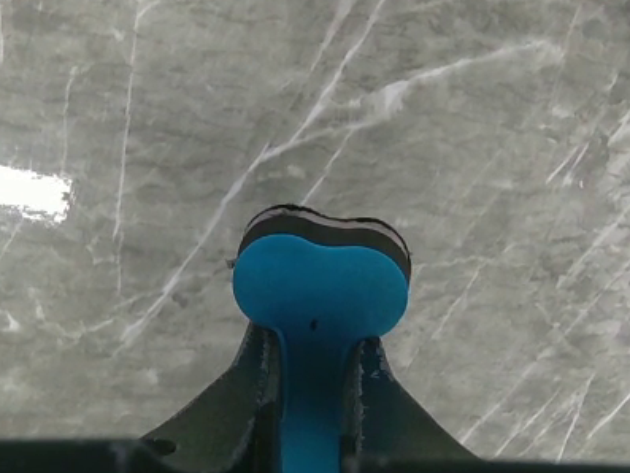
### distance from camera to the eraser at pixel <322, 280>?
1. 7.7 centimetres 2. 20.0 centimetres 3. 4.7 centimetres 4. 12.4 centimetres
4. 12.4 centimetres

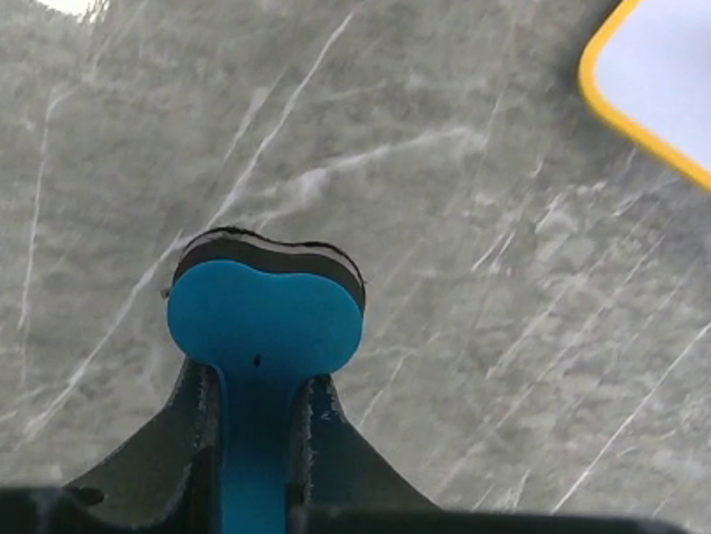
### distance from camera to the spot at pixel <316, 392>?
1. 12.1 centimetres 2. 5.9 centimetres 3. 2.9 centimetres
1. 12.1 centimetres

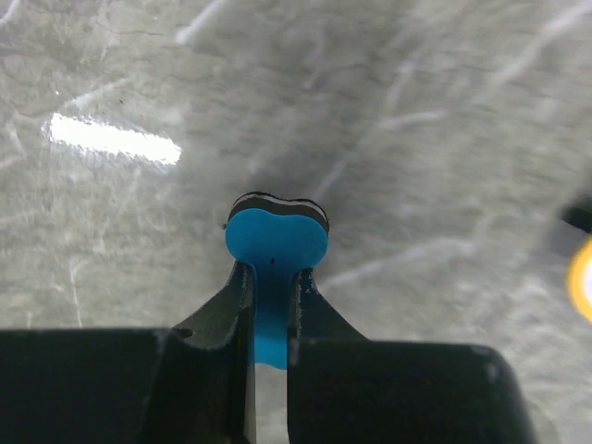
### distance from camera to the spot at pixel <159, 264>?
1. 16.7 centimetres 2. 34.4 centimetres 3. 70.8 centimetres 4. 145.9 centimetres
1. 16.7 centimetres

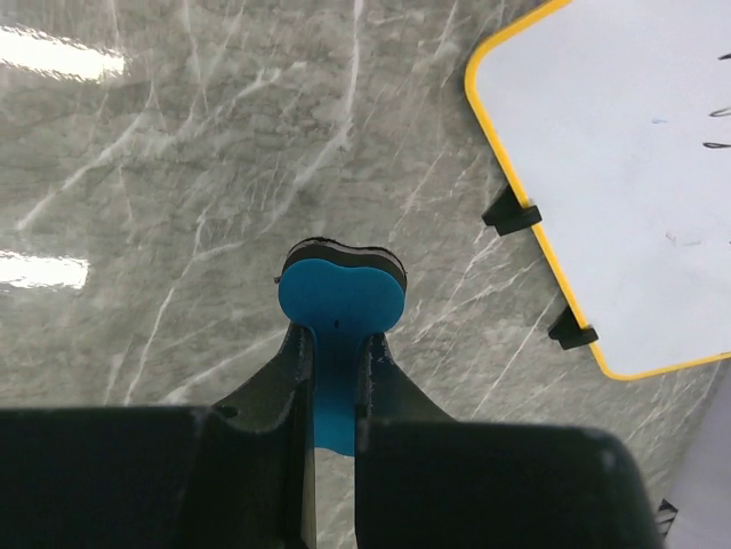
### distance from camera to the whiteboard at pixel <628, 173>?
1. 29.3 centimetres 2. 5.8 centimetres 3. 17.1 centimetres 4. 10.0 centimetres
1. 29.3 centimetres

